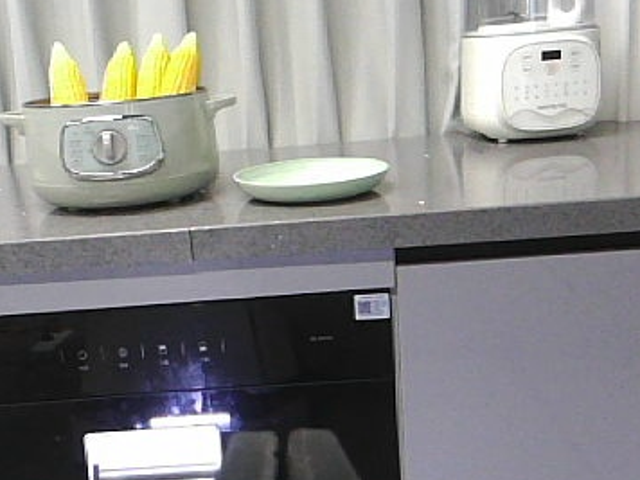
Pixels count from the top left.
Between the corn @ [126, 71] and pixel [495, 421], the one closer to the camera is pixel [495, 421].
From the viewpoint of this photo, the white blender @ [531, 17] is 1.44 metres away.
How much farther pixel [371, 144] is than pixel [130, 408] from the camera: 0.56 metres.
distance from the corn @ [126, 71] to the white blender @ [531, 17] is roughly 0.63 metres
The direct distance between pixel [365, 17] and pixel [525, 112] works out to 0.39 metres.
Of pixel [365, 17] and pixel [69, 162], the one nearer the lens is pixel [69, 162].
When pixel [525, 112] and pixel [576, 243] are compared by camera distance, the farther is pixel [525, 112].
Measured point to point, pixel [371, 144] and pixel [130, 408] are 0.75 metres apart.
